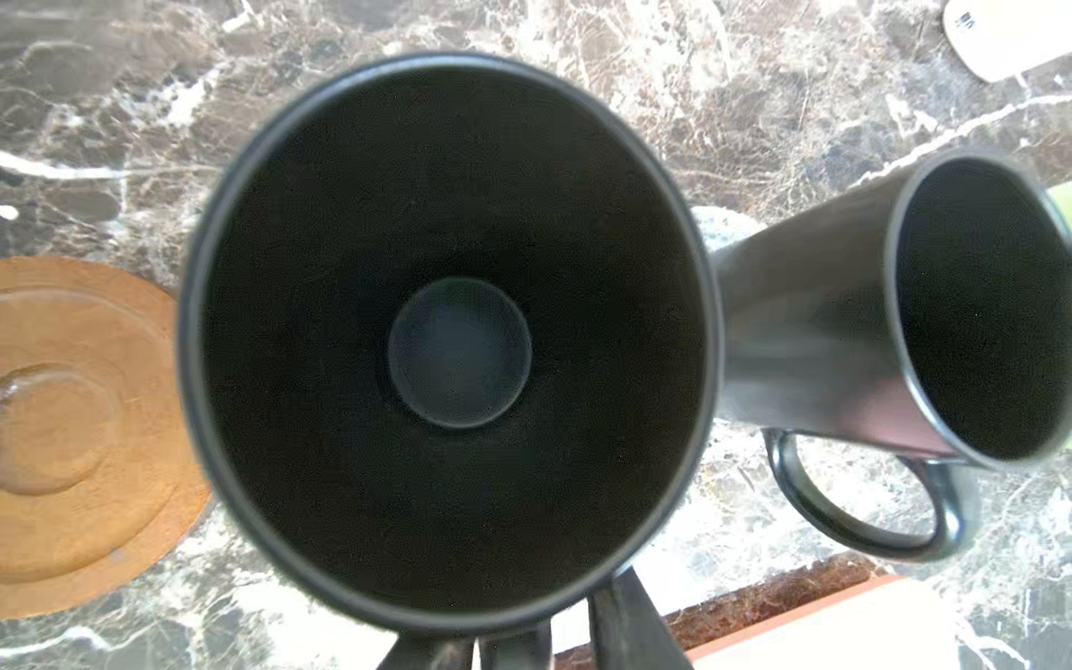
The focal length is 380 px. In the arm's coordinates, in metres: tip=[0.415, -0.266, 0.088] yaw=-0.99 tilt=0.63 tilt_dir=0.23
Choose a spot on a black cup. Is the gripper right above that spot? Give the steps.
Black cup: at (452, 354)
Where the gripper would land: (490, 478)
Gap right in the picture ≈ -0.018 m
Gap up in the picture ≈ 0.049 m
Picture right, in the arm's axes = (cos(yaw), sin(yaw)) = (cos(-0.99), sin(-0.99)) = (0.549, -0.836)
Picture up, in the arm's axes = (-sin(yaw), cos(yaw)) = (0.836, 0.549)
Move = gap right × picture right + gap up × picture up = -0.018 × (0.549, -0.836) + 0.049 × (0.836, 0.549) = (0.031, 0.042) m
Target = tip + move = (0.415, -0.266) + (0.031, 0.042) = (0.446, -0.224) m
Length of the move = √(0.031² + 0.042²) = 0.052 m
Lined up (within 0.02 m)? 0.052 ≥ 0.02, so no
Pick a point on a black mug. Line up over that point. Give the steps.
Black mug: at (962, 291)
Where the gripper would land: (490, 478)
Gap right in the picture ≈ 0.151 m
Gap up in the picture ≈ 0.067 m
Picture right, in the arm's axes = (cos(yaw), sin(yaw)) = (cos(-0.99), sin(-0.99)) = (0.549, -0.836)
Picture up, in the arm's axes = (-sin(yaw), cos(yaw)) = (0.836, 0.549)
Move = gap right × picture right + gap up × picture up = 0.151 × (0.549, -0.836) + 0.067 × (0.836, 0.549) = (0.139, -0.089) m
Target = tip + move = (0.415, -0.266) + (0.139, -0.089) = (0.554, -0.355) m
Length of the move = √(0.139² + (-0.089)²) = 0.165 m
Already lined up (within 0.02 m)? 0.165 ≥ 0.02, so no
